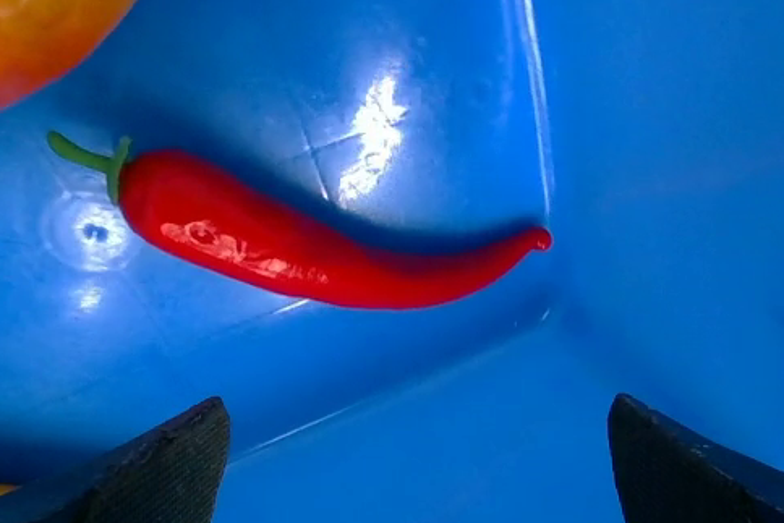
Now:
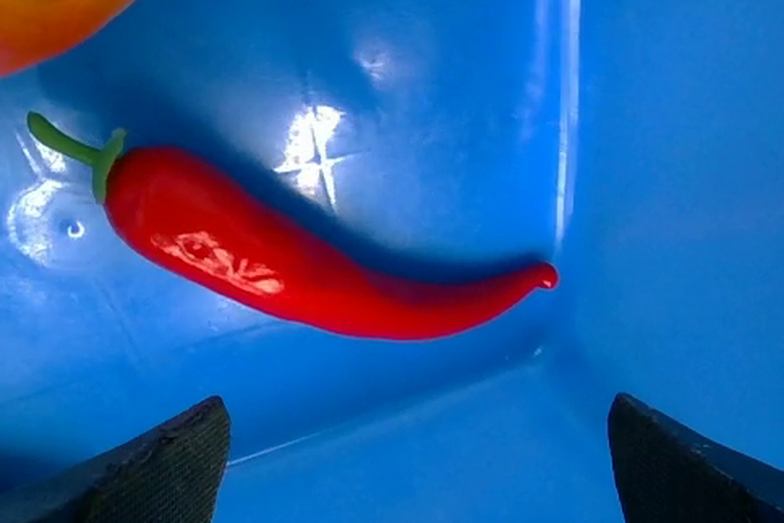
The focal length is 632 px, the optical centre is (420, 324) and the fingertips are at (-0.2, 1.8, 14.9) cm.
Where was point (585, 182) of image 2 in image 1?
[563, 146]
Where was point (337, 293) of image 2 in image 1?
[338, 268]
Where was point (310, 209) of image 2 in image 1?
[307, 195]
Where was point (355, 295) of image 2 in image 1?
[355, 268]
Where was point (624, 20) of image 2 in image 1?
out of view
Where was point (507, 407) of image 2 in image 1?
[517, 370]
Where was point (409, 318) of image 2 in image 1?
[412, 289]
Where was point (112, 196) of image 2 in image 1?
[123, 197]
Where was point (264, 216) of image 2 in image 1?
[263, 204]
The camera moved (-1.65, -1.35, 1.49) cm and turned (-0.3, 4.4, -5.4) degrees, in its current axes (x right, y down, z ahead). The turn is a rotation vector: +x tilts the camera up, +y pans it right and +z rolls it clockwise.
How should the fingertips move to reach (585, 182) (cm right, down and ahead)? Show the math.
In image 1: (563, 146)
Lens distortion: small
Corrected for the turn = (563, 146) rotated by (0.3, -4.4, 5.4) degrees = (529, 157)
Parallax in x = 529 - 585 = -56 px
Pixels from centre = 529 - 420 = 109 px
Depth = (focal length · move right - pixels from centre · move ahead) / parallax = (632 · (-1.65) - 109 · 1.49) / (-56) = (-1042.8 - 162.41) / (-56) = -1205.21 / (-56) = 21.5 cm
Right of the camera = (x - centre x) · depth / focal length = (585 - 420) · 21.5 / 632 = 5.6 cm
Down from the camera = (y - centre y) · depth / focal length = (182 - 324) · 21.5 / 632 = -4.8 cm
From the fingertips = (right, down, depth) - fingertips = (5.6, -4.8, 21.5) - (-0.2, 1.8, 14.9) = (5.8, -6.6, 6.6) cm
Between the fingers? no
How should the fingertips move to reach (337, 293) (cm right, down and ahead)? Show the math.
In image 1: (338, 268)
Lens distortion: small
Corrected for the turn = (338, 268) rotated by (0.3, -4.4, 5.4) degrees = (294, 254)
Parallax in x = 294 - 337 = -43 px
Pixels from centre = 294 - 420 = -126 px
Depth = (focal length · move right - pixels from centre · move ahead) / parallax = (632 · (-1.65) - (-126) · 1.49) / (-43) = (-1042.8 - (-187.74)) / (-43) = -855.06 / (-43) = 19.9 cm
Right of the camera = (x - centre x) · depth / focal length = (337 - 420) · 19.9 / 632 = -2.6 cm
Down from the camera = (y - centre y) · depth / focal length = (293 - 324) · 19.9 / 632 = -1.0 cm
From the fingertips = (right, down, depth) - fingertips = (-2.6, -1.0, 19.9) - (-0.2, 1.8, 14.9) = (-2.4, -2.8, 5.0) cm
Between the fingers? no
